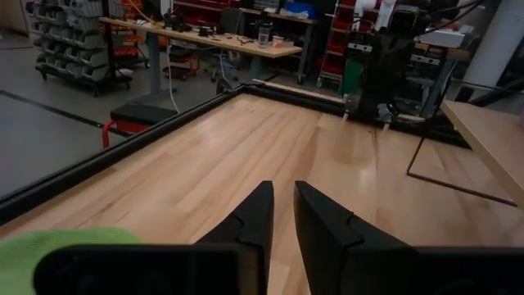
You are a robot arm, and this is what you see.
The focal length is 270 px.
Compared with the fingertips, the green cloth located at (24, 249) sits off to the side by 0.23 meters to the left.
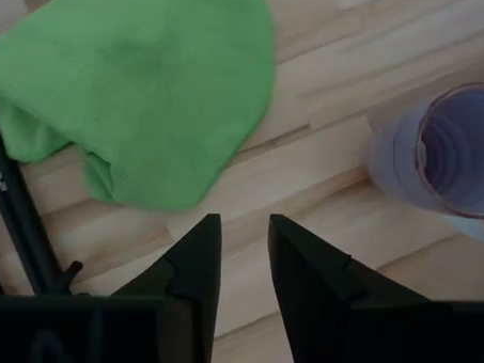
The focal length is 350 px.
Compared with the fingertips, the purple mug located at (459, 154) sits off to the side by 0.18 meters to the right.
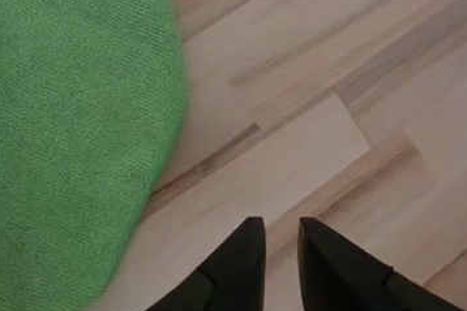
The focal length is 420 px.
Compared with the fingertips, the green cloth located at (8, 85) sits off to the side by 0.13 meters to the left.
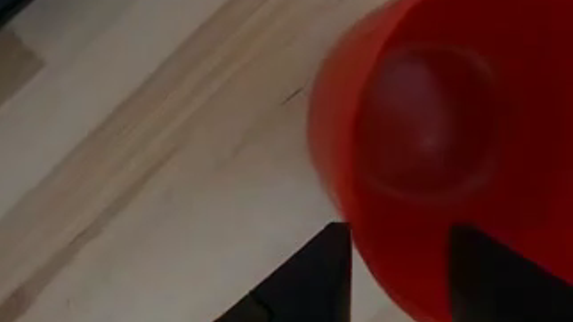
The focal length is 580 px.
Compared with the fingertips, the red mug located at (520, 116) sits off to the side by 0.04 meters to the right.
